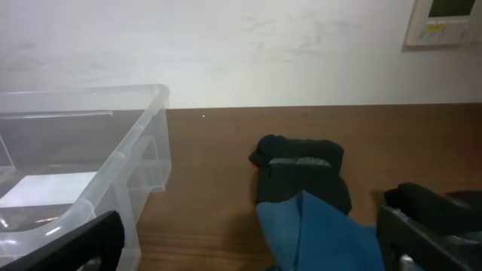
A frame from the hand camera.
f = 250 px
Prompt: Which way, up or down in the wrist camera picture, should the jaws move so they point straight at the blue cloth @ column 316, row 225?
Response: down

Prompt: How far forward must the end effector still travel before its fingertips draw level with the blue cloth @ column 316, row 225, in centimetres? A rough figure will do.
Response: 9 centimeters

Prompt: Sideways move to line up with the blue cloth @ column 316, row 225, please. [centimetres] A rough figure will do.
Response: right: 7 centimeters

